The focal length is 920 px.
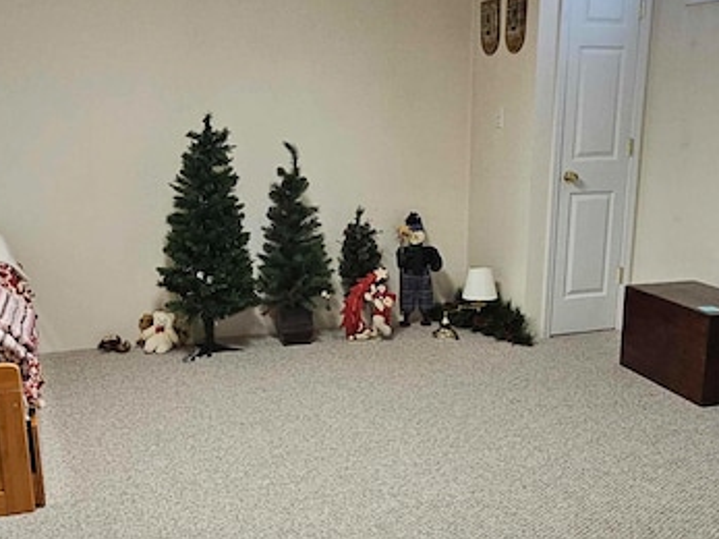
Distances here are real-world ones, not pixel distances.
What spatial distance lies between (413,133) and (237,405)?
2217mm

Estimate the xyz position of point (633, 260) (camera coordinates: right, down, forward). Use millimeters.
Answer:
(1577, -47, 5401)

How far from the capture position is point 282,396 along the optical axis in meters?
4.27

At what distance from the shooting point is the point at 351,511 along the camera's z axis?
304 centimetres

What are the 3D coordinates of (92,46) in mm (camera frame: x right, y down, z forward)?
(-1404, -1159, 4943)

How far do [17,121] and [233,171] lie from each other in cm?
116

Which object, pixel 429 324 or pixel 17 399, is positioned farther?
pixel 429 324

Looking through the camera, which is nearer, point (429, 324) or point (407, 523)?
point (407, 523)

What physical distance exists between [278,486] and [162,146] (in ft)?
8.23

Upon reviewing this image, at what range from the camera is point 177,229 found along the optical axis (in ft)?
16.2

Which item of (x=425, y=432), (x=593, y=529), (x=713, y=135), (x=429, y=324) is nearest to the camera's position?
(x=593, y=529)

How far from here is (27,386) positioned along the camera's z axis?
3183mm

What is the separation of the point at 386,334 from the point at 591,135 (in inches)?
62.0

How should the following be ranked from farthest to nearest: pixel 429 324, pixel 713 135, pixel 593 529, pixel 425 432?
pixel 429 324, pixel 713 135, pixel 425 432, pixel 593 529

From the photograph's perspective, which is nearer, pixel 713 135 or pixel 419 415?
pixel 419 415

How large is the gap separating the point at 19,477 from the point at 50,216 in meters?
2.29

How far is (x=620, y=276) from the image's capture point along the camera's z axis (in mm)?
5430

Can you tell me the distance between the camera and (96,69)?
4.96 metres

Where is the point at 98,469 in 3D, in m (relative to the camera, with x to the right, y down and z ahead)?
(-0.98, 0.75, 3.40)

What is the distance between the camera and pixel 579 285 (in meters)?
5.34

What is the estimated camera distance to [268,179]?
5.34 metres

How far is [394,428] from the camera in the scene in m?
3.84

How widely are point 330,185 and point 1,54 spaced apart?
189 cm
